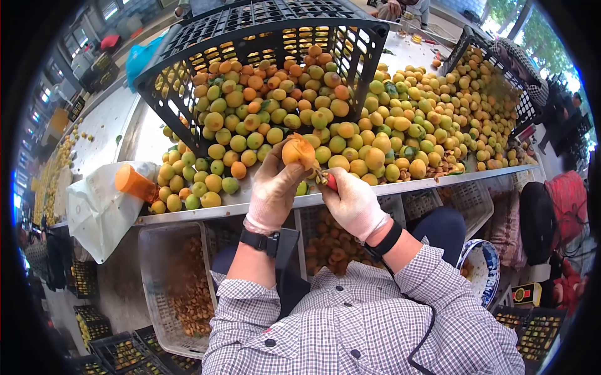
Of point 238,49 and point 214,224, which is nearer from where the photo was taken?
point 238,49

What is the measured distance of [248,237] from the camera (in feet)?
0.991

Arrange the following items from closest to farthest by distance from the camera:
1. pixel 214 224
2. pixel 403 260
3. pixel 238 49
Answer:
pixel 403 260 < pixel 238 49 < pixel 214 224

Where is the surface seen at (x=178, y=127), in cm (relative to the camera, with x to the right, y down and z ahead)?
(-30.0, -15.4, 34.9)

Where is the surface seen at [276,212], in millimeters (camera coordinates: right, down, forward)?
(-52, 29, 304)

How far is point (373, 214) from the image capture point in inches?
11.43

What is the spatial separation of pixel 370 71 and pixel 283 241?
1.289ft

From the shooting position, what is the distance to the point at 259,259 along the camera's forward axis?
0.992ft

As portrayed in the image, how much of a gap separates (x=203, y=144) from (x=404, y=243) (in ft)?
1.783

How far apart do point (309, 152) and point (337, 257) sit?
1.801ft

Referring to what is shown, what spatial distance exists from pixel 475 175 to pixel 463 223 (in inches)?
8.20

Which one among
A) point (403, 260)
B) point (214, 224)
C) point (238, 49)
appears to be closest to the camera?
point (403, 260)

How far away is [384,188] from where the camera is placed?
429mm

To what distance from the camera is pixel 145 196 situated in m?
0.412

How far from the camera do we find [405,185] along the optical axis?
43.5cm

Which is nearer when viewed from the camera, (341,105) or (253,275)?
(253,275)

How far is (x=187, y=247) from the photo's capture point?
72.4cm

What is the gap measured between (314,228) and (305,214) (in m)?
0.071

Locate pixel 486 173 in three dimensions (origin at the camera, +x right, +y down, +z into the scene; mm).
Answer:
(637, -75, 469)

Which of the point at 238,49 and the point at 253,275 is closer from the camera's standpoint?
the point at 253,275

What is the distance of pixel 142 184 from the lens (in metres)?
0.403

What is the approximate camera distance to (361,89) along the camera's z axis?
0.407 meters

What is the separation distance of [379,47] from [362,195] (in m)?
0.301
